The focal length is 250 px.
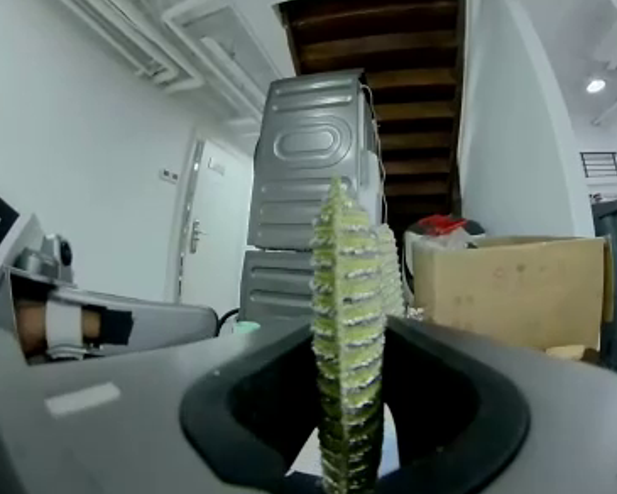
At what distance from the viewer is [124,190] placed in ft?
6.232

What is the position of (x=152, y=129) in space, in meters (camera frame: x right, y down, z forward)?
(-1.436, -0.969, 2.025)

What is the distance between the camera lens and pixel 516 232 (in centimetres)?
108.9

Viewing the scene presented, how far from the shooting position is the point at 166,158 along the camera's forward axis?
2220 millimetres

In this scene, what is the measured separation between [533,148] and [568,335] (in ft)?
2.725

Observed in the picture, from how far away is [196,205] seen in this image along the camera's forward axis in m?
2.632

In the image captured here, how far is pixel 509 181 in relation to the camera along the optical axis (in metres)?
1.107

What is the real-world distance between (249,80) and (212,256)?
1.868 m

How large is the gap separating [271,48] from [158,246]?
1.932 meters

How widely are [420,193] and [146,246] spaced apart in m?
2.541

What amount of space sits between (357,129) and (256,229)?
23.36 inches

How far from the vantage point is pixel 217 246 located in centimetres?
295.4

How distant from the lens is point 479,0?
907mm

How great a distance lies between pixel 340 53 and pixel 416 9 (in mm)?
603

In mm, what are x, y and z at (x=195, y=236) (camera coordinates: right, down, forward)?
(-1173, -85, 2638)

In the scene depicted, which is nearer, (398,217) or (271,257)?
(271,257)

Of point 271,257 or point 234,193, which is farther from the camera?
point 234,193

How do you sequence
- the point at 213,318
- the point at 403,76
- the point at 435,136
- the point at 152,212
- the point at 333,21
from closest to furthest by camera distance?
the point at 213,318, the point at 333,21, the point at 403,76, the point at 435,136, the point at 152,212

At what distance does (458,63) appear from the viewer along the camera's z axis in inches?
49.31

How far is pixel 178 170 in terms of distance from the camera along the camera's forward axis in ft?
7.765

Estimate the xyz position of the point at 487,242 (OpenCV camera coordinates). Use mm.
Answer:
(691, 10, 852)

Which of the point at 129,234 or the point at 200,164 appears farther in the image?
the point at 200,164

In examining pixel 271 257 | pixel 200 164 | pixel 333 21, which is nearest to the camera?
pixel 271 257
